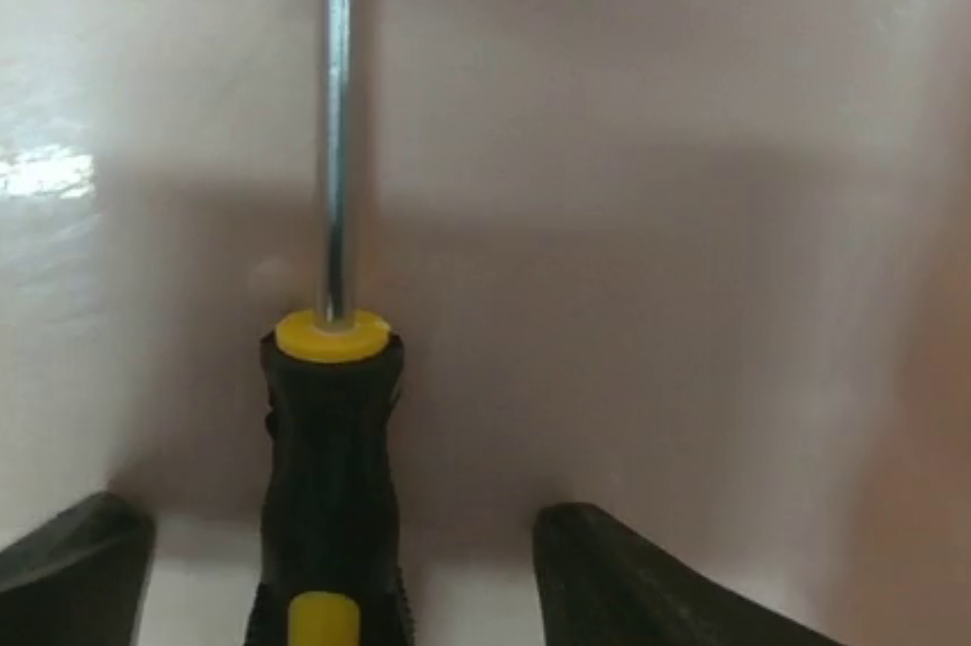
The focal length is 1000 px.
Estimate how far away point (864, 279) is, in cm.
12.2
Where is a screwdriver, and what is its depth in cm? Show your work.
Pixel: (325, 644)
Opposite edges: (263, 342), (400, 342)
Apparent span = 400 − 263 = 137 px
Physical span ≈ 1.7 cm
Depth = focal length × physical span ÷ apparent span = 1000 × 1.7 ÷ 137 = 12.4 cm
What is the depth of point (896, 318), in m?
0.123
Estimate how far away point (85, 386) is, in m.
0.131
